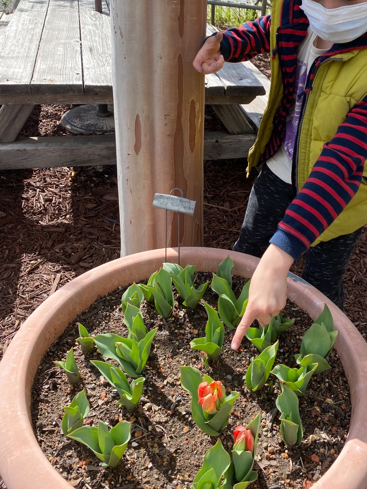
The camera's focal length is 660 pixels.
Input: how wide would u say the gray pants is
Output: 28 centimeters
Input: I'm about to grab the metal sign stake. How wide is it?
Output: 9 centimeters
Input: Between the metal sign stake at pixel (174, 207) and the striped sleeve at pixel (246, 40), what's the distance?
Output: 48 centimeters
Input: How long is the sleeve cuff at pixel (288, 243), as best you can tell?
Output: 6 centimeters
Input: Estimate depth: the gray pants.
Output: 176 centimeters
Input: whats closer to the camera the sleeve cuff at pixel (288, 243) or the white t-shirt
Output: the sleeve cuff
